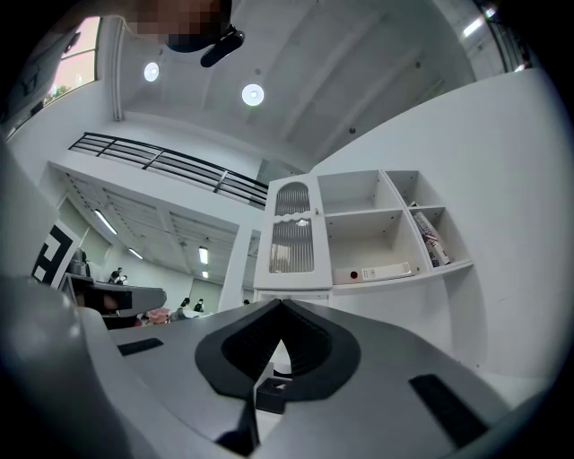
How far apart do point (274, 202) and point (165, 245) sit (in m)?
4.49

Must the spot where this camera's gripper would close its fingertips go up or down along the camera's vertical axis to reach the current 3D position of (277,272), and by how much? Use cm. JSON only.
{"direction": "down", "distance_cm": 9.2}

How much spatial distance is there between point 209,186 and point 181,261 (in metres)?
3.71

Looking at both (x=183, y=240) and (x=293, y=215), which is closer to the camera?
(x=293, y=215)

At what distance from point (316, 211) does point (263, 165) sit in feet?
13.08

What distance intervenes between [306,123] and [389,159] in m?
3.74

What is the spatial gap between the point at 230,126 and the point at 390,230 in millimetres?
4507

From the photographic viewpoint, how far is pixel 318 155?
4.26 meters

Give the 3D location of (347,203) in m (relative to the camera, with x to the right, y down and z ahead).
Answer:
(0.450, -0.220, 0.895)

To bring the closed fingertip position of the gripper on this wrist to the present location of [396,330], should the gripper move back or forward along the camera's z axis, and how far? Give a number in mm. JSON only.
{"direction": "back", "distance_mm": 61}

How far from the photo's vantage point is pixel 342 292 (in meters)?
0.43

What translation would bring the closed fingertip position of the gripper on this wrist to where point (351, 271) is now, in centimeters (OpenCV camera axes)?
(24.8, 7.9, 34.3)

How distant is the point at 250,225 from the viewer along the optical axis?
7.051ft

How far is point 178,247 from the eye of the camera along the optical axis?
3.35 m

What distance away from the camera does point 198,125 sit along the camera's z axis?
2.71 metres

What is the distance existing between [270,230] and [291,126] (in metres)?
4.43

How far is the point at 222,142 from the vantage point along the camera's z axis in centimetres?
318.5

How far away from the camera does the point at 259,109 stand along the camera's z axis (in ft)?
10.27

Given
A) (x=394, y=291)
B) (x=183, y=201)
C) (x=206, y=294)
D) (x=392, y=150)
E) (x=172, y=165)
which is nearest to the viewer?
(x=394, y=291)

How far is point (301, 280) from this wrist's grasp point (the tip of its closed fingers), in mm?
386

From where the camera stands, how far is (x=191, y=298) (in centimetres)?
516.3

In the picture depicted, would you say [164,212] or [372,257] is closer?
[372,257]

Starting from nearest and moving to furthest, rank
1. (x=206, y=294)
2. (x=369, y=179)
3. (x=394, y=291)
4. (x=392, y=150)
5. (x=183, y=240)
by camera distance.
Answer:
(x=394, y=291)
(x=369, y=179)
(x=392, y=150)
(x=183, y=240)
(x=206, y=294)

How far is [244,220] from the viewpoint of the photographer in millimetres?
2124

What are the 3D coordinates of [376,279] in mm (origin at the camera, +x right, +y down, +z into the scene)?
(320, 156, 406)

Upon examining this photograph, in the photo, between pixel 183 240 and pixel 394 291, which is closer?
pixel 394 291

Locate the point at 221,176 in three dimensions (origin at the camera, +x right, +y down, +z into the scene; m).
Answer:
(-1.256, -1.189, 2.519)
